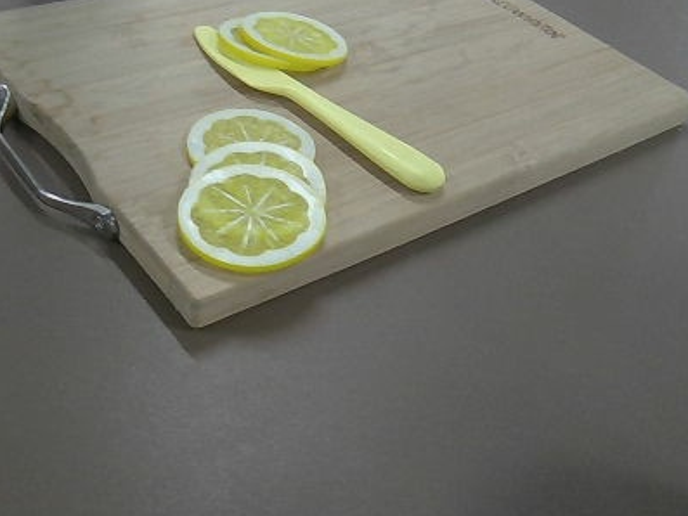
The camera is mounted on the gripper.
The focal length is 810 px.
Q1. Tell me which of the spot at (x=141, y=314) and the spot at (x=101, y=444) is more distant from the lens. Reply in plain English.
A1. The spot at (x=141, y=314) lies farther out.

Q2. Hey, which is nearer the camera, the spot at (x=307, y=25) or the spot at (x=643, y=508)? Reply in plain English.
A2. The nearer one is the spot at (x=643, y=508).

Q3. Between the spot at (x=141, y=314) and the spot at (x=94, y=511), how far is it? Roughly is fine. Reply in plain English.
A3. ~85 mm

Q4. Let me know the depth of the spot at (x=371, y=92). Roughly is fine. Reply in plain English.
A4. I'd estimate 419 mm.

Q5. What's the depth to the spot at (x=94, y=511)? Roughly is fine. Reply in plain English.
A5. Its depth is about 241 mm.

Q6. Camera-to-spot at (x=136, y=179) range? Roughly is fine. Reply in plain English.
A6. It's 339 mm away.

